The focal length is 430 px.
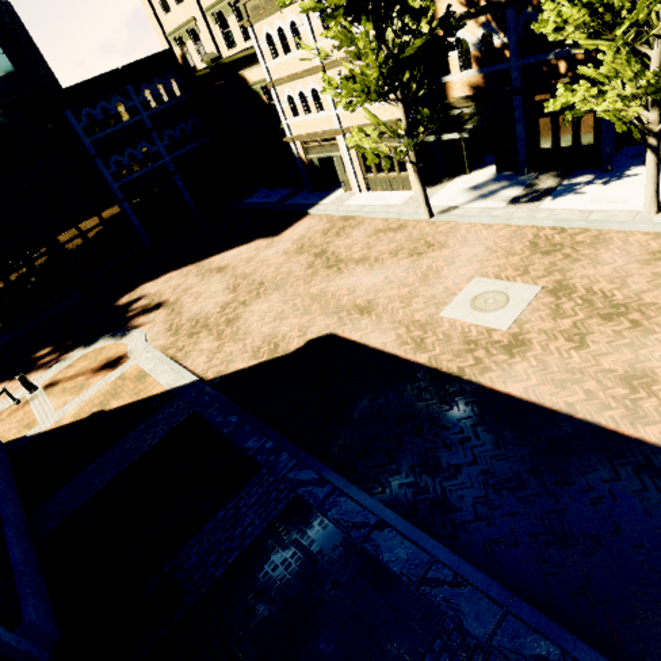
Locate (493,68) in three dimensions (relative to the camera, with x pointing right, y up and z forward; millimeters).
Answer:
(6124, 9853, 16481)

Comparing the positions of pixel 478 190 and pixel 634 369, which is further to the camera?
pixel 478 190

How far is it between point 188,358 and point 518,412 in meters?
11.2

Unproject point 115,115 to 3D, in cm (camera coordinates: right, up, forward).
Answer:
(-1311, 1310, 2609)

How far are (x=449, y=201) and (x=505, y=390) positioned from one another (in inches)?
438

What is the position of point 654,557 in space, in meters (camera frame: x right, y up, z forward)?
(4.81, -3.37, 6.58)

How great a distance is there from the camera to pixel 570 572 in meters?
6.76

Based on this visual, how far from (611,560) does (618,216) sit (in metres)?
10.8

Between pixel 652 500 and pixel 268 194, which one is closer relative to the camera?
pixel 652 500

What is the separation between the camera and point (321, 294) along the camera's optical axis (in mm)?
16138

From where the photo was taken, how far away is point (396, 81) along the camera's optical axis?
14.0 meters

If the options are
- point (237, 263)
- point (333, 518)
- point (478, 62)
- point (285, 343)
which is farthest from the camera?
point (237, 263)

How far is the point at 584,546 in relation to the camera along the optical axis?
22.9ft

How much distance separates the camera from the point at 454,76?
17652 millimetres

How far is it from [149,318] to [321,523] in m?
14.4

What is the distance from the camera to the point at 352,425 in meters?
10.5

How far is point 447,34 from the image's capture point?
13351mm

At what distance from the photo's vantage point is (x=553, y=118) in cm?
1637

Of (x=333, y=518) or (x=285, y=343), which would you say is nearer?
(x=333, y=518)

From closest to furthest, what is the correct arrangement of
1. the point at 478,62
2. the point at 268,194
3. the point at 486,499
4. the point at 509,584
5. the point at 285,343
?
1. the point at 509,584
2. the point at 486,499
3. the point at 285,343
4. the point at 478,62
5. the point at 268,194

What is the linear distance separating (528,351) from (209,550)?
8511mm

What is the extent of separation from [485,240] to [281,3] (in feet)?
32.7

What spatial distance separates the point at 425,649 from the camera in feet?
21.1
